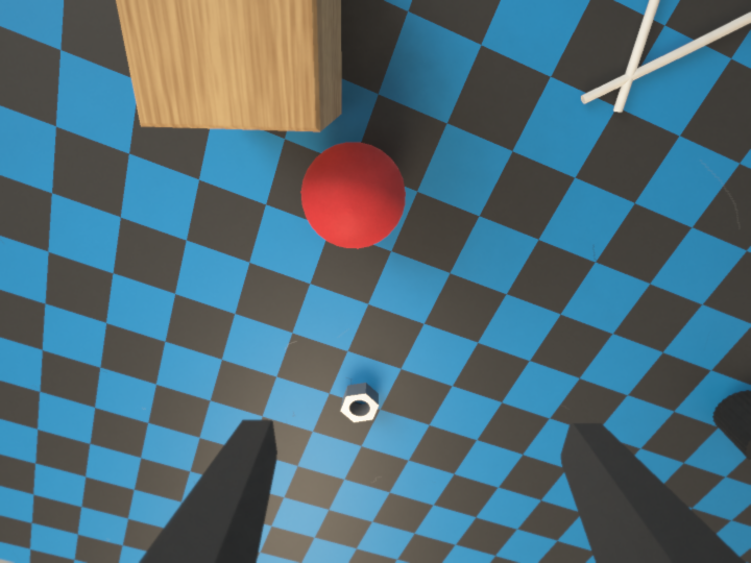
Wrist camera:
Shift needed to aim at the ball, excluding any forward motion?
1.7 centimeters left, 3.8 centimeters up

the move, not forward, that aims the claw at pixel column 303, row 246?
4.1 centimeters left, 0.6 centimeters up

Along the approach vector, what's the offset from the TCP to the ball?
roughly 6.1 centimeters

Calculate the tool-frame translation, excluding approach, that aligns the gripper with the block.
4.2 centimeters left, 7.5 centimeters up

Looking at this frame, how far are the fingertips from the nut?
roughly 11.9 centimeters

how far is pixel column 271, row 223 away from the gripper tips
roughly 11.1 centimeters

